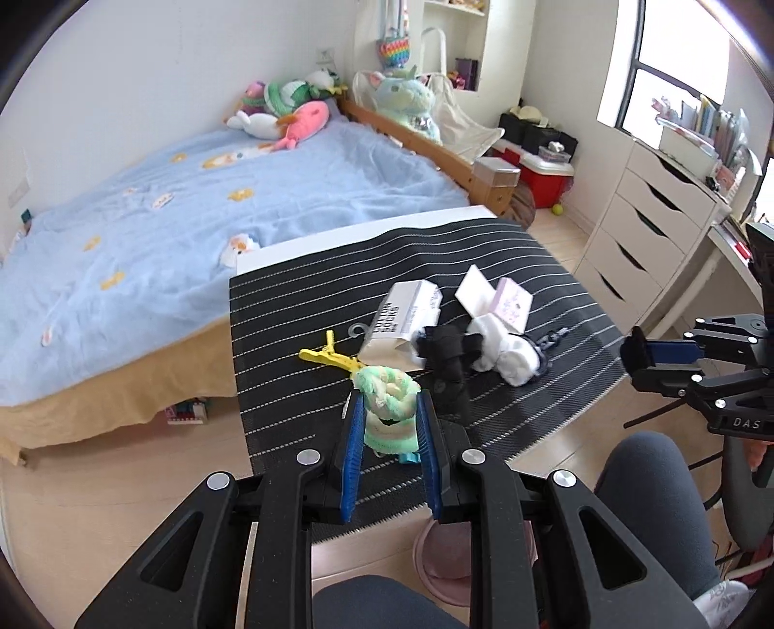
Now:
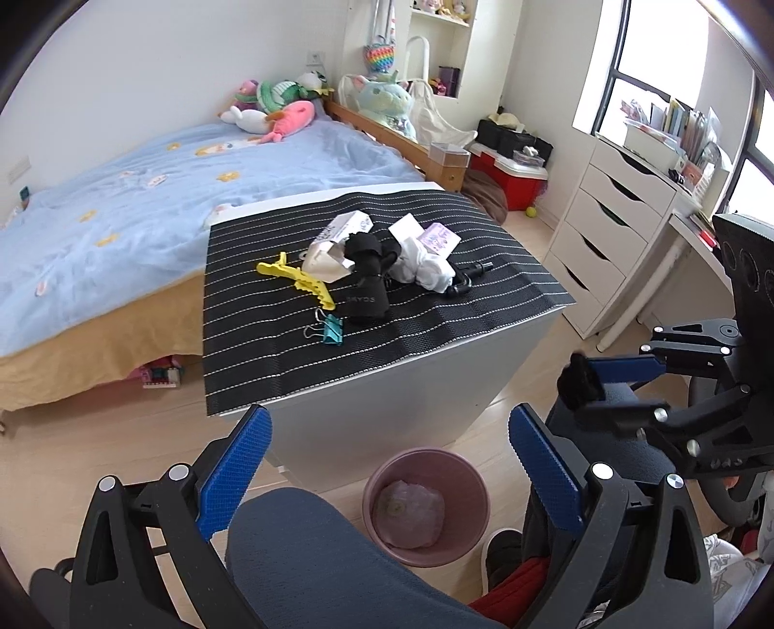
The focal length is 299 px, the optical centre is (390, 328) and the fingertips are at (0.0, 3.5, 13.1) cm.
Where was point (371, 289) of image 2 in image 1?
[457, 404]
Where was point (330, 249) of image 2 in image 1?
[398, 346]
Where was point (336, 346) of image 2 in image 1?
[414, 465]
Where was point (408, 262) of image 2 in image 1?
[487, 350]
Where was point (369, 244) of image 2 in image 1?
[451, 346]
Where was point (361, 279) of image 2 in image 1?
[438, 383]
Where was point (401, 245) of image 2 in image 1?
[480, 329]
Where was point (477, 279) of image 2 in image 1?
[553, 352]
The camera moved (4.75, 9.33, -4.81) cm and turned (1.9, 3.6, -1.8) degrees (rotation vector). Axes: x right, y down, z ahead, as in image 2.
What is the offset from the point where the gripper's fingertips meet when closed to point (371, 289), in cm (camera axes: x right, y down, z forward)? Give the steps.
In image 1: (457, 404)
Lens distortion: small
Corrected for the turn = (457, 404) rotated by (-1.9, -3.6, 1.8) degrees = (435, 415)
Disparity in y = 415 - 289 = 126 px
Pixels from centre = 415 - 328 = 87 px
Depth = (focal length * move down - pixels from centre * move ahead) / disparity = (299 * 9.33 - 87 * (-4.81)) / 126 = (2789.67 - (-418.47)) / 126 = 3208.14 / 126 = 25.5 cm
Right of the camera = (x - centre x) * depth / focal length = (371 - 390) * 25.5 / 299 = -1.6 cm
Down from the camera = (y - centre y) * depth / focal length = (289 - 328) * 25.5 / 299 = -3.3 cm
Offset = (right, down, depth) - fingertips = (-1.6, -3.3, 25.5) - (0.0, 3.5, 13.1) = (-1.6, -6.8, 12.4) cm
Between the fingers? no
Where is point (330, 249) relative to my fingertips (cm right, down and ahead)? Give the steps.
In image 1: (398, 346)
Lens distortion: small
Corrected for the turn = (398, 346) rotated by (-1.9, -3.6, 1.8) degrees = (378, 356)
Disparity in y = 356 - 249 = 107 px
Pixels from centre = 356 - 328 = 28 px
Depth = (focal length * move down - pixels from centre * move ahead) / disparity = (299 * 9.33 - 28 * (-4.81)) / 107 = (2789.67 - (-134.68)) / 107 = 2924.35 / 107 = 27.3 cm
Right of the camera: about -5.8 cm
Down from the camera: about -7.4 cm
Offset = (right, down, depth) - fingertips = (-5.8, -7.4, 27.3) - (0.0, 3.5, 13.1) = (-5.8, -10.9, 14.2) cm
Between the fingers? no
